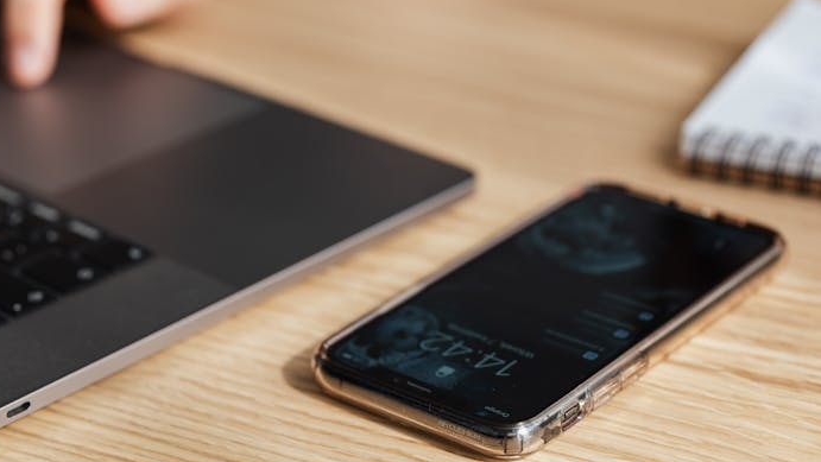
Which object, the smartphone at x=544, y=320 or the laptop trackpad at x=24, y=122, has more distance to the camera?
the laptop trackpad
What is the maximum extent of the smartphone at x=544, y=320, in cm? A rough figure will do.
around 13 cm
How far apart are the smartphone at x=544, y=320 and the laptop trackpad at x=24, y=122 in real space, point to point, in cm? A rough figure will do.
around 24 cm
